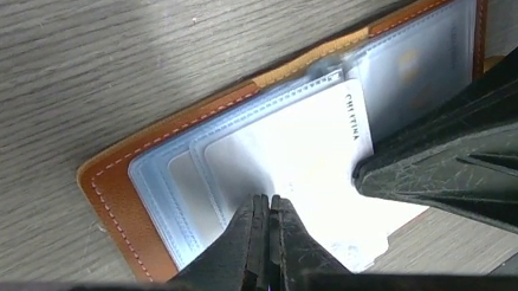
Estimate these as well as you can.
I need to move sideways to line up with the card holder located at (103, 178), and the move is 4 cm left.
